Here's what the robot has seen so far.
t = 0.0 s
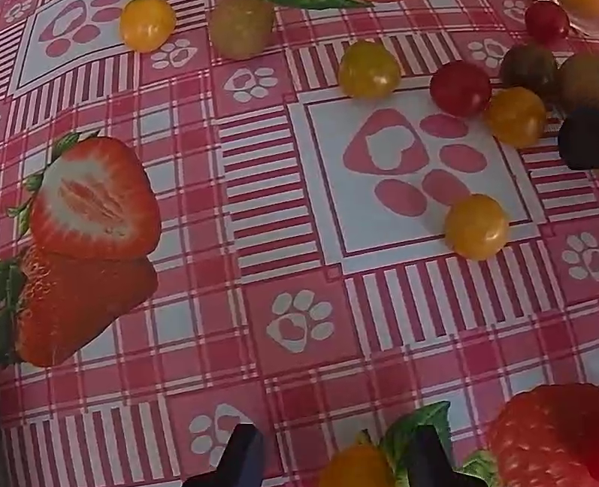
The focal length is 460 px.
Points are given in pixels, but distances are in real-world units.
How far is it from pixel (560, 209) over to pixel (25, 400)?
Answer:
19.1 centimetres.
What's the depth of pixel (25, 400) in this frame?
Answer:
12.8 centimetres.
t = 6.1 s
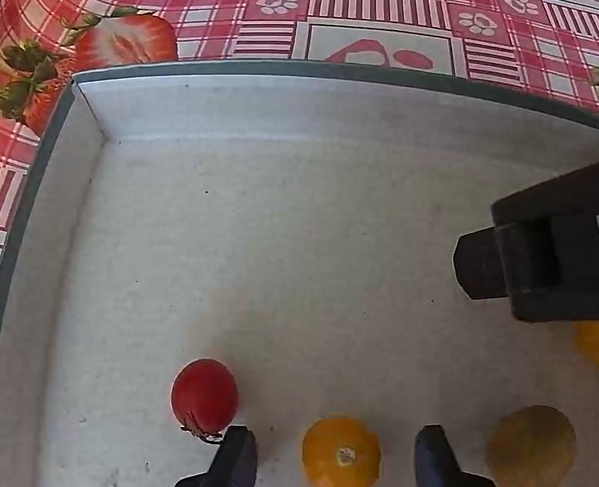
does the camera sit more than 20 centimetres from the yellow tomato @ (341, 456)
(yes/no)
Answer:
No.
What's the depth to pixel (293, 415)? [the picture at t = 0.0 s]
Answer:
12.1 centimetres.
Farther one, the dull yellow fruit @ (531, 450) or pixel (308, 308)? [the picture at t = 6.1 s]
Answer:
Pixel (308, 308).
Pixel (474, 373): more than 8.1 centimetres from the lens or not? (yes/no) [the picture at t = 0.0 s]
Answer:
Yes.
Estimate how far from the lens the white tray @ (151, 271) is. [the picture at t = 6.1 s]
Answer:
14.6 centimetres.
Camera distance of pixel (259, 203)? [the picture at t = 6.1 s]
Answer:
15.5 centimetres.
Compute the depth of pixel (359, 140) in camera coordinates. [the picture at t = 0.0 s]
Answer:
15.4 centimetres.
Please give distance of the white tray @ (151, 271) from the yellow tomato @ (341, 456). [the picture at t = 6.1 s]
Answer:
8.4 centimetres.
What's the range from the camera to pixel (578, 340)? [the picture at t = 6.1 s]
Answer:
12.8 centimetres.
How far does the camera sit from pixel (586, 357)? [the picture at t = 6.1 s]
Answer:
12.8 centimetres.
